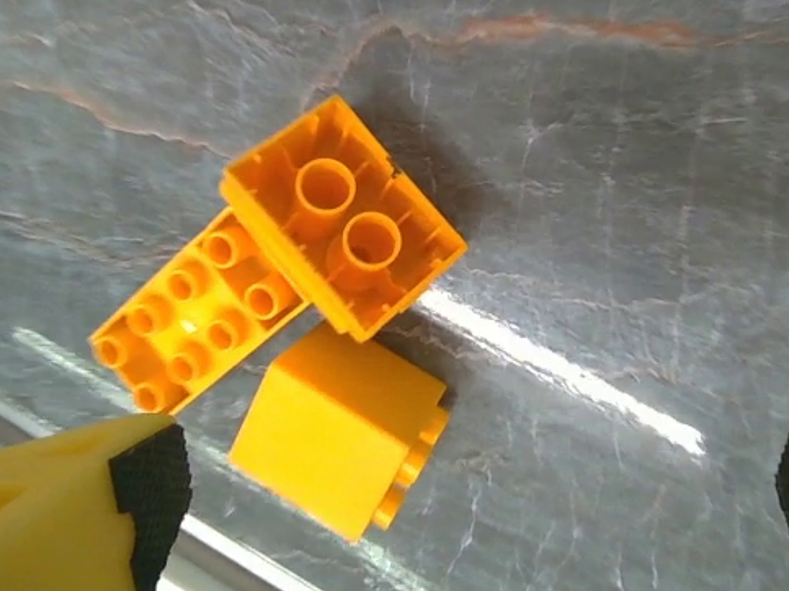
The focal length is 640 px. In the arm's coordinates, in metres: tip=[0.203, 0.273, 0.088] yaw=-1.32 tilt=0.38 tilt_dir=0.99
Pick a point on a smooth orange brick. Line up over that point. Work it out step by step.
Smooth orange brick: pixel (319, 193)
Where the gripper would land: (555, 294)
Offset right in the picture: about -0.051 m
Offset up in the picture: about 0.027 m
Picture right, in the arm's axes = (cos(yaw), sin(yaw)) = (cos(-1.32), sin(-1.32)) = (0.248, -0.969)
Picture up, in the arm's axes = (-sin(yaw), cos(yaw)) = (0.969, 0.248)
Move = offset right * picture right + offset up * picture up = -0.051 * (0.248, -0.969) + 0.027 * (0.969, 0.248) = (0.014, 0.056) m
Target = tip + move = (0.203, 0.273) + (0.014, 0.056) = (0.217, 0.329) m
Length of the move = sqrt(0.014^2 + 0.056^2) = 0.058 m
Already lined up (within 0.02 m)? 0.058 >= 0.02, so no
